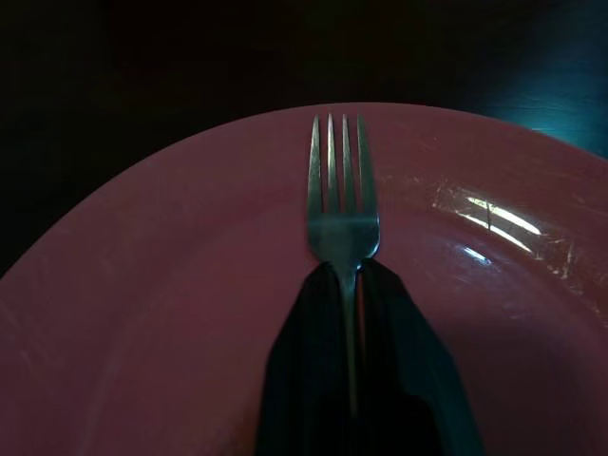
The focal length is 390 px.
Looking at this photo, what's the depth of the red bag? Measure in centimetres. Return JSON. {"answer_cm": null}
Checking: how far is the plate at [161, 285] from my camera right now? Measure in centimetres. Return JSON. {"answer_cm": 12}
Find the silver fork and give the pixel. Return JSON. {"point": [340, 204]}
